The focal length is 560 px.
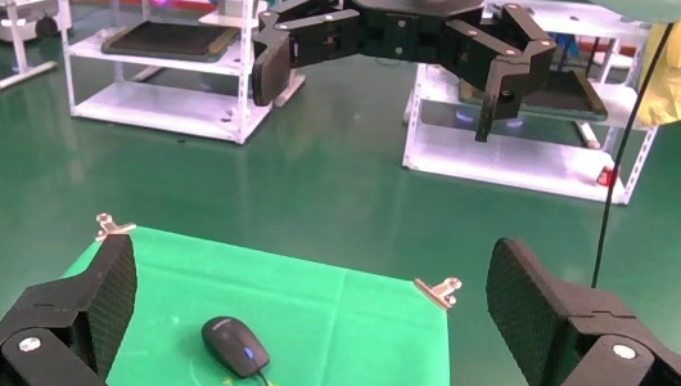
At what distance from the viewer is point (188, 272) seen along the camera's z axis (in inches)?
33.15

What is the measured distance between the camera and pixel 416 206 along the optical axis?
2.23 m

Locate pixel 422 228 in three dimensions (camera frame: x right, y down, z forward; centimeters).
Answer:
(29.4, 13.3, 210.7)

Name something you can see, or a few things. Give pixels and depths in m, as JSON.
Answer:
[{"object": "mouse", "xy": [235, 345], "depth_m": 0.688}]

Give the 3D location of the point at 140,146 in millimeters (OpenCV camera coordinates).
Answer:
(-880, -207, 2390)

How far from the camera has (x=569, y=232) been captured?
2190 mm

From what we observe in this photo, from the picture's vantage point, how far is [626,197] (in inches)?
91.35

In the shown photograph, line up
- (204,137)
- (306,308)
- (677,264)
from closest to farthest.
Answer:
(306,308), (677,264), (204,137)

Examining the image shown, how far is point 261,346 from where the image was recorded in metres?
0.70

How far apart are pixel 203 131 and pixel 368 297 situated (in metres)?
1.89

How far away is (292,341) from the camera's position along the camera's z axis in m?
0.75

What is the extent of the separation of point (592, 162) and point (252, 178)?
1.51 meters

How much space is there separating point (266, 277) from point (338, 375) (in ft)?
0.68

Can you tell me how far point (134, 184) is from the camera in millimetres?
2124

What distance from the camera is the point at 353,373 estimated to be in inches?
28.38

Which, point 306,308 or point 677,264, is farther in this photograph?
point 677,264

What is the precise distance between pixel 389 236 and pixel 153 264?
50.61 inches
